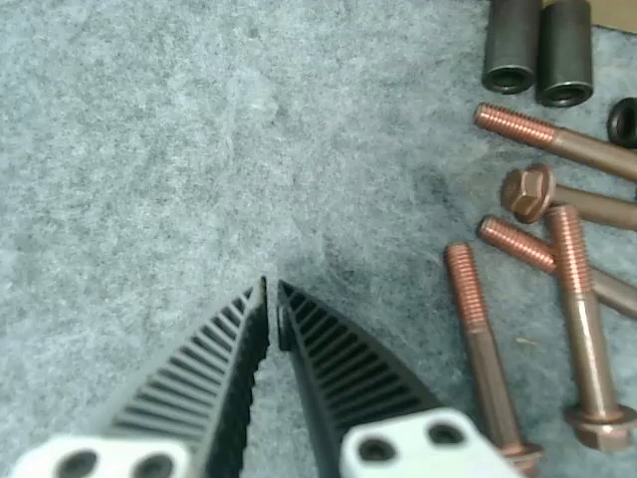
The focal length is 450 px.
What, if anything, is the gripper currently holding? The gripper is not holding anything.
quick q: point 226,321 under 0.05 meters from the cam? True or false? false
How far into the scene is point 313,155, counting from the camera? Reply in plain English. 0.16 meters from the camera.
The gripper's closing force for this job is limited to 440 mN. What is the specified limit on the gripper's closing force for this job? 440 mN
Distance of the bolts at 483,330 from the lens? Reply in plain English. The camera is 0.14 meters from the bolts at 483,330.
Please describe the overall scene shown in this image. A gripper with dark, ribbed fingers extends over a mottled grey surface. Several copper-coloured bolts lie on the right side, with dark metal cylinders near the upper right corner. The left side of the surface is largely empty.
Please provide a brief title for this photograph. Gripper Beside Assorted Metal Fasteners
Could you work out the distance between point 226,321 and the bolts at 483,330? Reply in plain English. 0.08 meters
